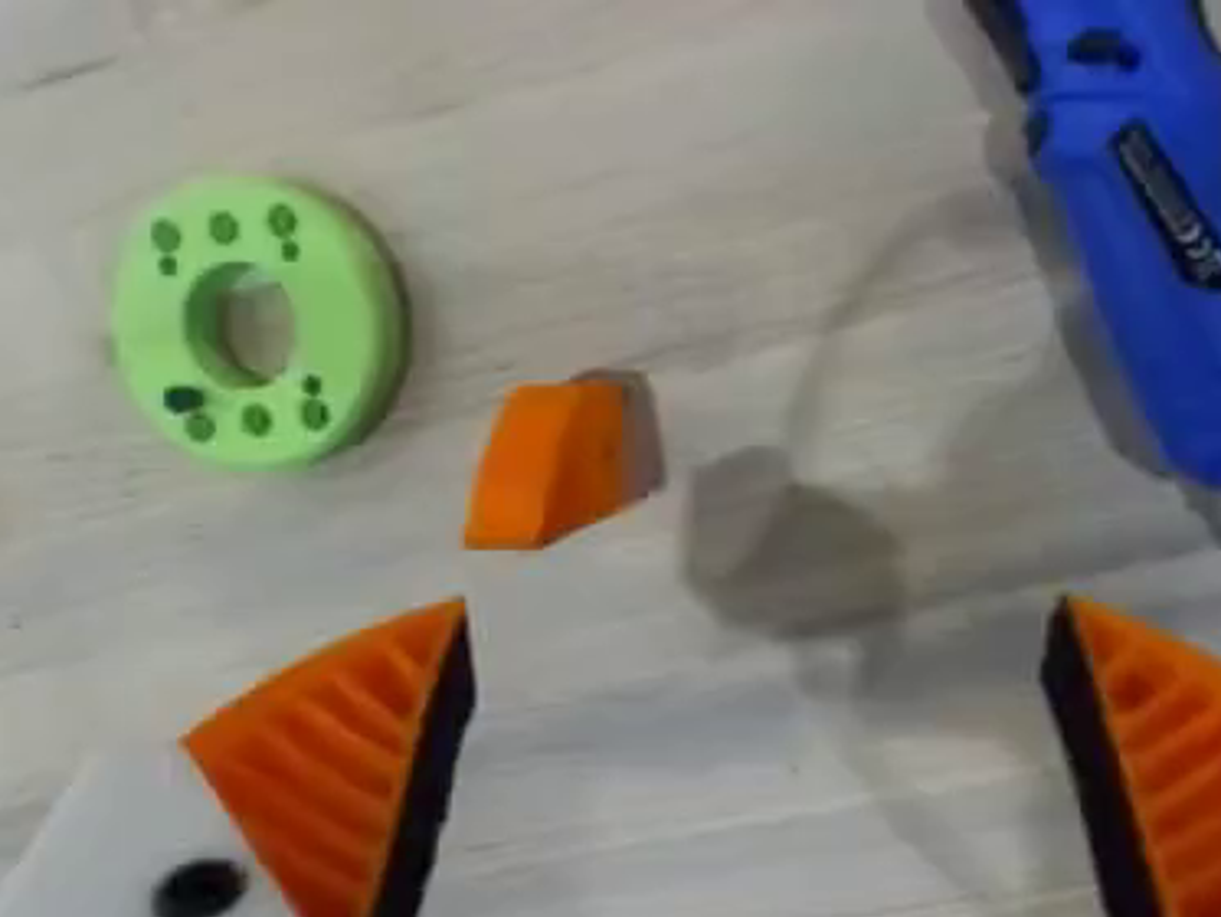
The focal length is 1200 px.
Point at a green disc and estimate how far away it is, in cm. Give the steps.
Pixel: (237, 230)
Opposite edges: (112, 322), (404, 322)
Span in the image = 404 − 112 = 292 px
Actual span ≈ 9.1 cm
Distance from the camera = focal length × actual span / span in the image = 1200 × 9.1 / 292 = 37.4 cm
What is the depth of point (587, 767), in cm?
39.0
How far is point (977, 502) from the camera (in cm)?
35.6
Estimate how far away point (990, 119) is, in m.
0.338
